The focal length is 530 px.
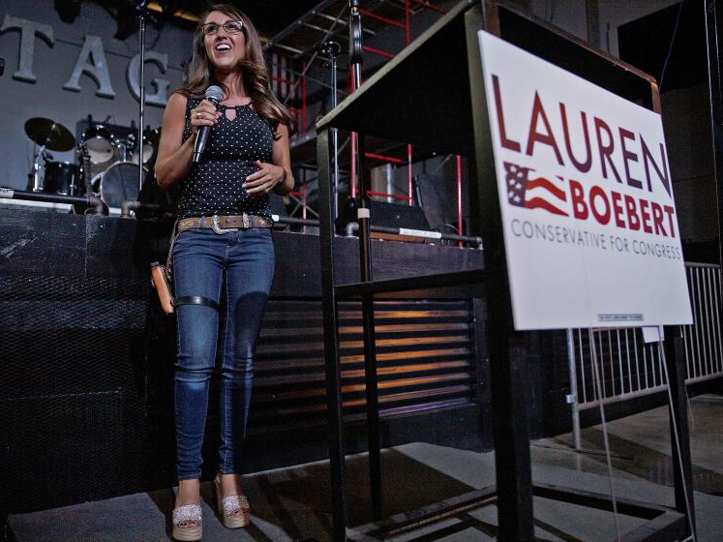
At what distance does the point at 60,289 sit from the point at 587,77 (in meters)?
1.80

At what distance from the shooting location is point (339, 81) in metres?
7.84

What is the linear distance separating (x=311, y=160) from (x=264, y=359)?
5634 mm

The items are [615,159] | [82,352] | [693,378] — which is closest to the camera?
[615,159]

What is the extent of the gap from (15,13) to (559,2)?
680 cm

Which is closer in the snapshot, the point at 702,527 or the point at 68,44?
the point at 702,527

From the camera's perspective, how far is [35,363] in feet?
5.86

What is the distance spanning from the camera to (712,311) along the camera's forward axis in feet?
15.3

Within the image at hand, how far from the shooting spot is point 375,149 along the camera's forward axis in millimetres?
6511

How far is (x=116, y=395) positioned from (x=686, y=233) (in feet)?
18.8

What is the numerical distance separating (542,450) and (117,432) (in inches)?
85.1

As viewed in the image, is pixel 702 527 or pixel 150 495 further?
pixel 150 495

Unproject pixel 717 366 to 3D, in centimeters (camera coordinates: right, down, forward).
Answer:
(310, 83, 469)

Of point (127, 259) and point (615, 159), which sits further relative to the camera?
point (127, 259)

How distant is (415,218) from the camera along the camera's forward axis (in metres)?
3.86

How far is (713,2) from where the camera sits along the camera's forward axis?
2.13 metres

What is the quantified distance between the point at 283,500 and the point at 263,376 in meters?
0.59

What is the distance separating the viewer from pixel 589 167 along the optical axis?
1024mm

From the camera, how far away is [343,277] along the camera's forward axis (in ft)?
8.52

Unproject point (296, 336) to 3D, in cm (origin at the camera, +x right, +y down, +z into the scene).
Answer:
(-30, 30, 244)

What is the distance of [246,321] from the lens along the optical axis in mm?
1704

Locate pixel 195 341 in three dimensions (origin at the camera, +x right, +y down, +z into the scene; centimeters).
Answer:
(-50, 21, 159)

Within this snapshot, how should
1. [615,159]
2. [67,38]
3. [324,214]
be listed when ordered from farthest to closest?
[67,38] > [324,214] > [615,159]
